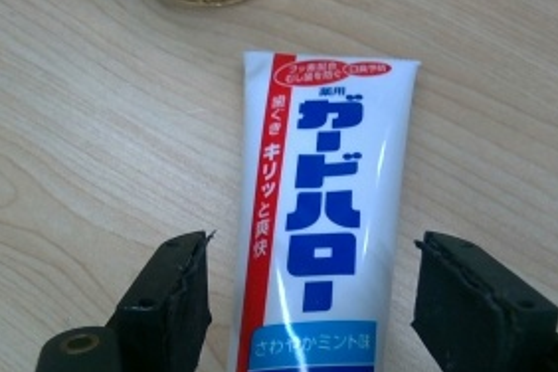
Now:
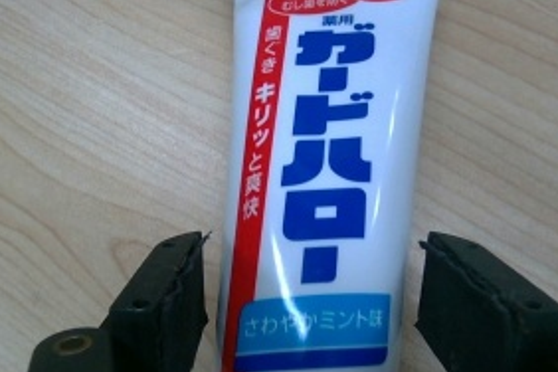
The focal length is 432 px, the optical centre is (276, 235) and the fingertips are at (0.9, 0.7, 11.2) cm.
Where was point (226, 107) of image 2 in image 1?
[236, 160]
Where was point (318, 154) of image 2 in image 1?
[316, 204]
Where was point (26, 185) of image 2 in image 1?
[60, 224]
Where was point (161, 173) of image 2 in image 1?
[178, 215]
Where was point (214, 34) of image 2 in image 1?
[226, 97]
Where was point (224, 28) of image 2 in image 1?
[235, 92]
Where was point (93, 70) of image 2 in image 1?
[121, 125]
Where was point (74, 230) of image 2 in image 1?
[101, 264]
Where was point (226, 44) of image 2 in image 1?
[236, 106]
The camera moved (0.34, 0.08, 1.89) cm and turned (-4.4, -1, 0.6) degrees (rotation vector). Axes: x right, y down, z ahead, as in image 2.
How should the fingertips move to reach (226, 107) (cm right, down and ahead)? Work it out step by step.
Match in image 1: (236, 160)
Lens distortion: small
With the camera's turn undone = (236, 160) rotated by (4.4, 1, -0.6) degrees = (242, 126)
Disparity in y = 126 - 107 = 19 px
Pixels from centre = 126 - 235 = -109 px
Depth = (focal length * move down - pixels from centre * move ahead) / disparity = (432 * 0.08 - (-109) * 1.89) / 19 = (34.56 - (-206.01)) / 19 = 240.57 / 19 = 12.7 cm
Right of the camera = (x - centre x) * depth / focal length = (226 - 276) * 12.7 / 432 = -1.5 cm
Down from the camera = (y - centre y) * depth / focal length = (107 - 235) * 12.7 / 432 = -3.8 cm
Offset = (right, down, depth) - fingertips = (-1.5, -3.8, 12.7) - (0.9, 0.7, 11.2) = (-2.4, -4.5, 1.5) cm
Between the fingers? no
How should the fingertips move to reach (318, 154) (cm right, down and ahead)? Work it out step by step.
Match in image 1: (316, 204)
Lens distortion: small
With the camera's turn undone = (316, 204) rotated by (4.4, 1, -0.6) degrees = (323, 170)
Disparity in y = 170 - 154 = 16 px
Pixels from centre = 170 - 235 = -65 px
Depth = (focal length * move down - pixels from centre * move ahead) / disparity = (432 * 0.08 - (-65) * 1.89) / 16 = (34.56 - (-122.85)) / 16 = 157.41 / 16 = 9.8 cm
Right of the camera = (x - centre x) * depth / focal length = (318 - 276) * 9.8 / 432 = 1.0 cm
Down from the camera = (y - centre y) * depth / focal length = (154 - 235) * 9.8 / 432 = -1.8 cm
Offset = (right, down, depth) - fingertips = (1.0, -1.8, 9.8) - (0.9, 0.7, 11.2) = (0.1, -2.5, -1.4) cm
Between the fingers? no
